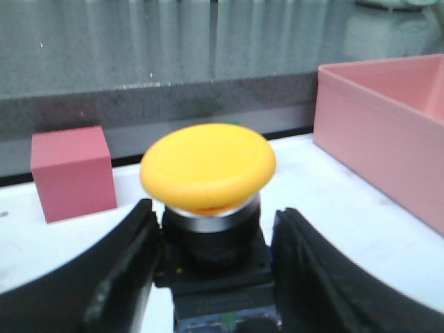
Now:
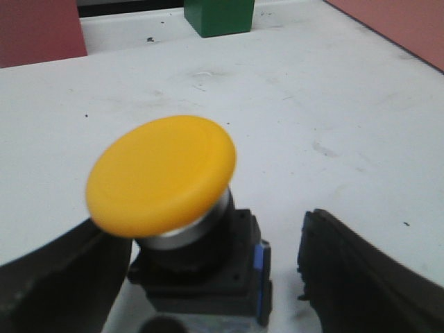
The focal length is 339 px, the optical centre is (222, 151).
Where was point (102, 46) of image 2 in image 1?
[129, 199]
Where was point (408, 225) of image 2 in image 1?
out of view
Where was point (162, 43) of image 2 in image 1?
hidden
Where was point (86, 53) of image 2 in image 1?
[116, 206]
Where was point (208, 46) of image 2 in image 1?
hidden
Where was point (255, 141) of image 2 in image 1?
hidden
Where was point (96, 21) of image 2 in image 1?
[126, 172]
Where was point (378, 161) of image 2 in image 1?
hidden
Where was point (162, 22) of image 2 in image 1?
hidden
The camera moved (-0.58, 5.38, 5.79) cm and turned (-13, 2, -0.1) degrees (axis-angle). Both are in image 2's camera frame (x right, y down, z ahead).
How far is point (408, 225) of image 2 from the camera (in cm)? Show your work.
Match in image 1: out of view, so can't triangulate
Depth ≈ 16.9 cm
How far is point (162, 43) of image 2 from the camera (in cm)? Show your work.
Match in image 1: hidden, so can't triangulate
Depth ≈ 28.7 cm
